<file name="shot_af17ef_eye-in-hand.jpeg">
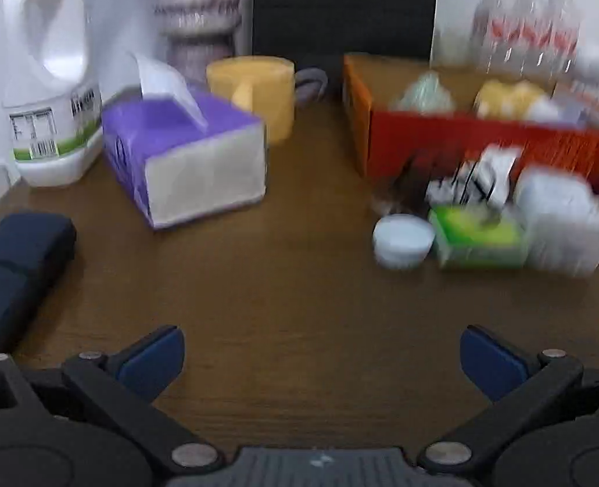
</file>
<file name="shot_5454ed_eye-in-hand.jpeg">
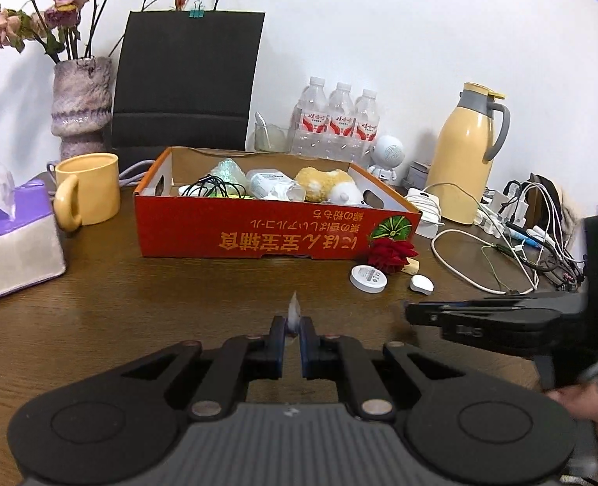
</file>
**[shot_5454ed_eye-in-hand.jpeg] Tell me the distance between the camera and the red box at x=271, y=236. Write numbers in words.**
twelve inches

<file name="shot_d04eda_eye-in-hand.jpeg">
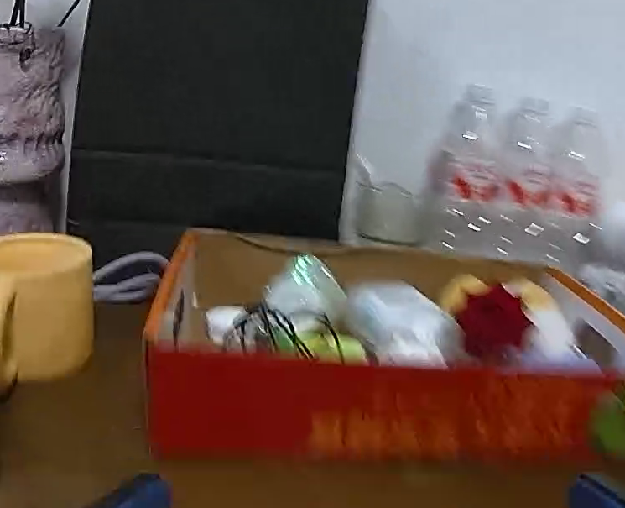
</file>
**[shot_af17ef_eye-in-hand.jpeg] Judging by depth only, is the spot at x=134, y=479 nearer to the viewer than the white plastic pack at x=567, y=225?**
yes

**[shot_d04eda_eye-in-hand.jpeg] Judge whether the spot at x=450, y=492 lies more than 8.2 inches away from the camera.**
yes

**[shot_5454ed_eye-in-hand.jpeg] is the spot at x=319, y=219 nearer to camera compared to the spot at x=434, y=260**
yes

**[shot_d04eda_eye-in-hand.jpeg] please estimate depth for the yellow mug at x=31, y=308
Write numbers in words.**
fifteen inches

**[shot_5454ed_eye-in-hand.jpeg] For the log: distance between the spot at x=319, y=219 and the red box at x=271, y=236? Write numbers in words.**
two inches

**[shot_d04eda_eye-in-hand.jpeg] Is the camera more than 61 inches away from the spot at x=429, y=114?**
no

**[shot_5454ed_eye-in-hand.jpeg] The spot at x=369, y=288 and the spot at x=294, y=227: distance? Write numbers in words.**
four inches

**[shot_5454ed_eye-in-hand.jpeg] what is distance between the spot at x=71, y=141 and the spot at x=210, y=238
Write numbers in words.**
sixteen inches

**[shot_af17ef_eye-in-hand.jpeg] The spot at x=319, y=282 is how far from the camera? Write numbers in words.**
eleven inches

